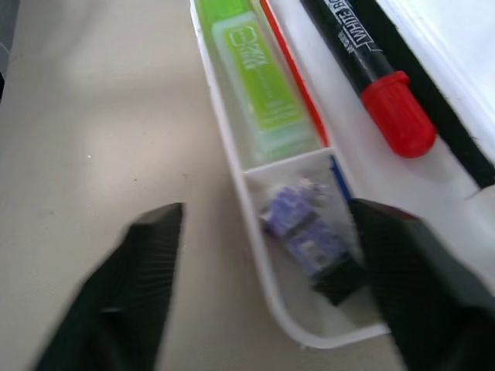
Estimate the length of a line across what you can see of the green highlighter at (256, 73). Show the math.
True size ≈ 2.4 cm
Edge pixels: (232, 83), (280, 65)
Size in the image = √((280 − 232)² + (83 − 65)²) = 51 px
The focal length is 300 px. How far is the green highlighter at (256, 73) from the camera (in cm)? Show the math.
Depth = focal length × true size ÷ size in the image = 300 × 2.4 ÷ 51 = 14.1 cm
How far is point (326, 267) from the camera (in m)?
0.108
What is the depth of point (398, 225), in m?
0.074
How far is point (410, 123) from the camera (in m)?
0.118
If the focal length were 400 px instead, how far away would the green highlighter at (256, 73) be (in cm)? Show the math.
Depth = focal length × true size ÷ size in the image = 400 × 2.4 ÷ 51 = 18.8 cm
